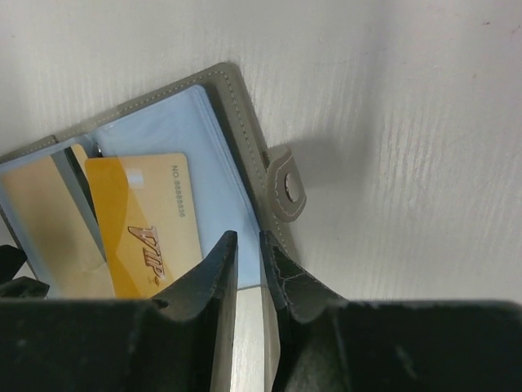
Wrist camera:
If the items were listed from top to bottom as they appear in the image, would the wallet come before the tan-orange credit card located at (139, 184)?
Yes
If the photo were flipped vertically, which side would the tan-orange credit card located at (139, 184) be on, left or right?
Left
